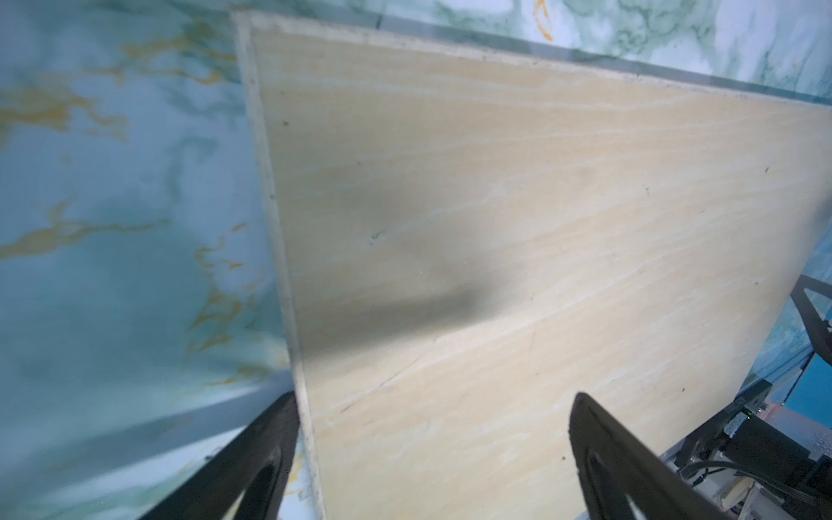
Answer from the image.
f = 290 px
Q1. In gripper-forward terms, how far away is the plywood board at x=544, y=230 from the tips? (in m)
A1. 0.041 m

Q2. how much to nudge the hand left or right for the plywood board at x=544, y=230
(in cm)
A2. right 4.4 cm

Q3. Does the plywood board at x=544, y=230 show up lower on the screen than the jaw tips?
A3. no

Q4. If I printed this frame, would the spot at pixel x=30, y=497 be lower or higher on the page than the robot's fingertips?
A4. lower

